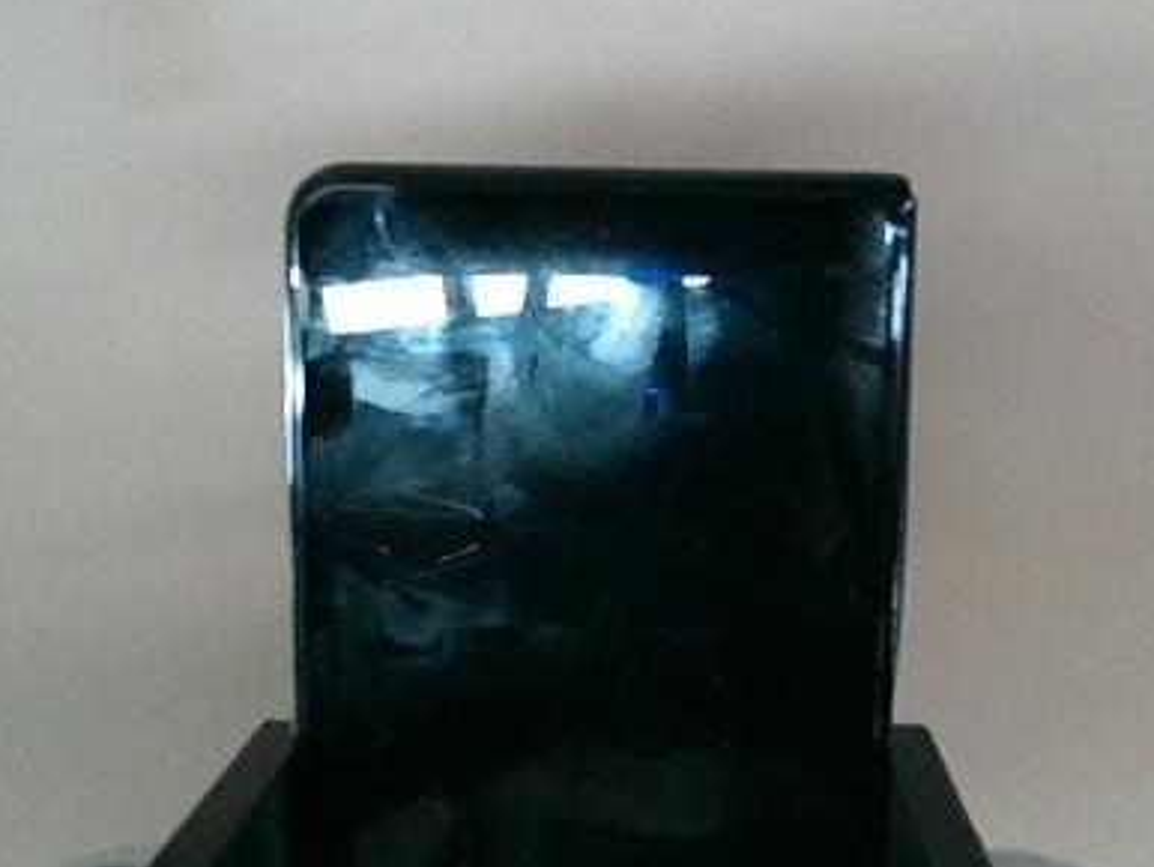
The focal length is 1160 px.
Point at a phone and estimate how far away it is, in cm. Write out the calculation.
Pixel: (602, 405)
Endpoints: (297, 600), (895, 600)
Span in pixels = 895 − 297 = 598 px
Actual span ≈ 6.9 cm
Distance = focal length × actual span / span in pixels = 1160 × 6.9 / 598 = 13.4 cm
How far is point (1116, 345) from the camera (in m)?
0.313
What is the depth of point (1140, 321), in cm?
31.1
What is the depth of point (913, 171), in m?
0.298
